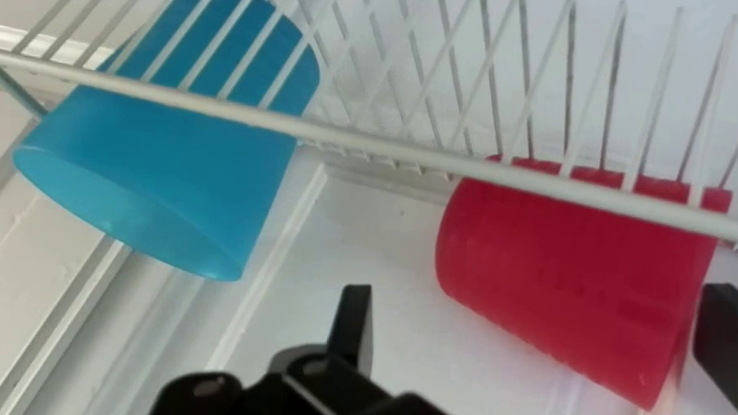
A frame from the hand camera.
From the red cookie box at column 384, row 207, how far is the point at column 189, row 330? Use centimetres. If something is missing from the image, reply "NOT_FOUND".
NOT_FOUND
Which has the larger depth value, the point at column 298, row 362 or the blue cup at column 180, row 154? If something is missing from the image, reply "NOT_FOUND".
My answer is the blue cup at column 180, row 154.
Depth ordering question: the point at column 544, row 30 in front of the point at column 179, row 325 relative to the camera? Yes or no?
no
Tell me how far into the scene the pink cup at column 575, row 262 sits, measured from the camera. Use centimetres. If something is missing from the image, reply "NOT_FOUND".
Looks like 17.5 cm.
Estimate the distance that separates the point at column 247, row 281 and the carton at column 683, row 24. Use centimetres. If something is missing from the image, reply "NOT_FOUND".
NOT_FOUND
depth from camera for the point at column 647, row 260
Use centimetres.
Roughly 16.6 cm.
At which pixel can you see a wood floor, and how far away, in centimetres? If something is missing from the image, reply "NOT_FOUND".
NOT_FOUND
